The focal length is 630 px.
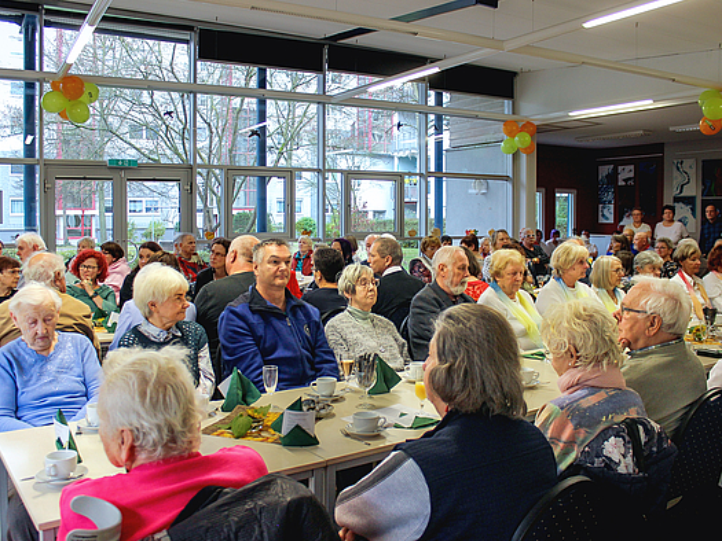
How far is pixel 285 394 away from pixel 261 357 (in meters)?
0.52

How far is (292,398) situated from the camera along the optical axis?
2.86 metres

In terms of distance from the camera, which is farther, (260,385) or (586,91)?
(586,91)

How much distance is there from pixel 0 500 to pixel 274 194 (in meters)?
8.73

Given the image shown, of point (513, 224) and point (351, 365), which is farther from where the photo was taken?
point (513, 224)

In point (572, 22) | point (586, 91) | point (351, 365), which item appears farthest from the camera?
point (586, 91)

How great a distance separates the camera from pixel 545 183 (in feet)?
56.1

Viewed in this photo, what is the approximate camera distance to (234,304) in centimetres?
350

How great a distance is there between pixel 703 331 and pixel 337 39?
321 inches

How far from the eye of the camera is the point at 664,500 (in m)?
1.92

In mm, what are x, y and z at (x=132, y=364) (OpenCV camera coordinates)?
(-523, 216, 1445)

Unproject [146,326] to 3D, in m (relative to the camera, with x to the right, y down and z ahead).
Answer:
(-1.05, 0.27, 3.10)

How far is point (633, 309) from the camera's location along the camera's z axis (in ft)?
8.62

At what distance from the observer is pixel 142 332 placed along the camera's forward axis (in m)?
3.07

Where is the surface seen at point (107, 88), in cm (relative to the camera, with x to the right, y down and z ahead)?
(-371, -267, 924)

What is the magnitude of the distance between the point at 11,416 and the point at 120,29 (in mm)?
7989

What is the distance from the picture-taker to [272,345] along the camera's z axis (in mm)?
3438

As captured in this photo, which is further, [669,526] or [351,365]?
[351,365]

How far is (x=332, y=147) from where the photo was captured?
37.1ft

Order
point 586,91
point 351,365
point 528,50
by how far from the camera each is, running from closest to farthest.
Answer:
point 351,365 < point 528,50 < point 586,91

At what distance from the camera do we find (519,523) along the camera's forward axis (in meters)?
1.50

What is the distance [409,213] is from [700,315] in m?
7.64

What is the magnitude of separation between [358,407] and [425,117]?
10.4 meters
